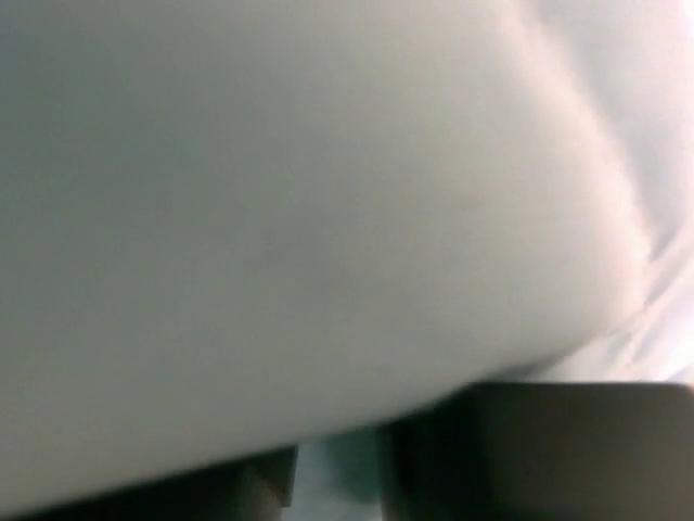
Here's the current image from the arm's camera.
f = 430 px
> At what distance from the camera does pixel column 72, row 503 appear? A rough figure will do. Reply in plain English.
The distance between the lens and pixel column 72, row 503 is 4 cm.
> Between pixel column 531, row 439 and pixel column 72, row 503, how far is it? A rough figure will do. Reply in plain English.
The distance from pixel column 72, row 503 to pixel column 531, row 439 is 4 cm.
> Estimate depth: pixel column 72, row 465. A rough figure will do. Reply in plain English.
Pixel column 72, row 465 is at a depth of 4 cm.
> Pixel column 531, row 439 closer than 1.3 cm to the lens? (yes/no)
no
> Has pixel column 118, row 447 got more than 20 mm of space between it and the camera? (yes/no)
yes
